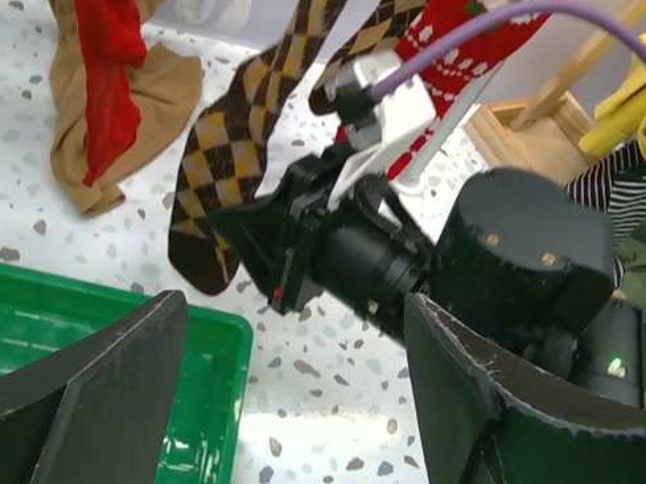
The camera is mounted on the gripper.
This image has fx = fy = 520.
[request] Depth-wise, the spot at pixel (496, 46) or the spot at pixel (283, 72): which comes first? Answer in a sentence.
[reply] The spot at pixel (283, 72) is in front.
[request] What's the depth of the spot at pixel (338, 213) in this frame, in m? No need to be exact. Answer in a sentence.
[reply] I'd estimate 0.28 m.
[request] What is the depth value of the spot at pixel (131, 11), in m? No need to be exact. Tell me briefly.
[reply] Roughly 0.28 m from the viewpoint.
[request] Camera-to-spot at pixel (534, 97) range, in m? No need to be exact. Tell me briefly.
[reply] 0.83 m from the camera.
[request] Depth to the spot at pixel (428, 348), please. Give it in m. No need to be exact. Tell me briefly.
[reply] Around 0.12 m.
[request] Camera distance of the spot at pixel (375, 304), in m? No need to be exact. Tell me briefly.
[reply] Roughly 0.27 m.
